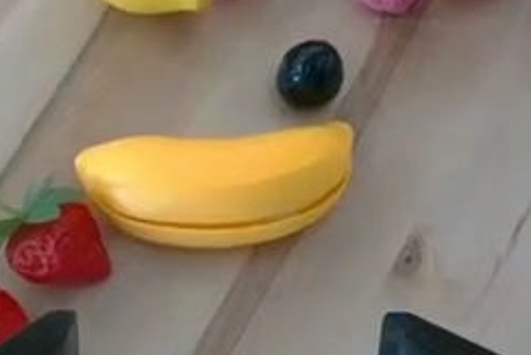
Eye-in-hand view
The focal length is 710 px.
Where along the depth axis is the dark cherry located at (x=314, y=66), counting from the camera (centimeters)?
24.7cm
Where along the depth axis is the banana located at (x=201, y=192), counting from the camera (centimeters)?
22.3cm
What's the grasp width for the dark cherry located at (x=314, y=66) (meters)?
0.023m
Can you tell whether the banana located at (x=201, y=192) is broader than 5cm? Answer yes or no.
no
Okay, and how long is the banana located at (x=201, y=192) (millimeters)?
85mm
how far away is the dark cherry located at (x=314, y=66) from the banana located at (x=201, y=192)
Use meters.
0.065m
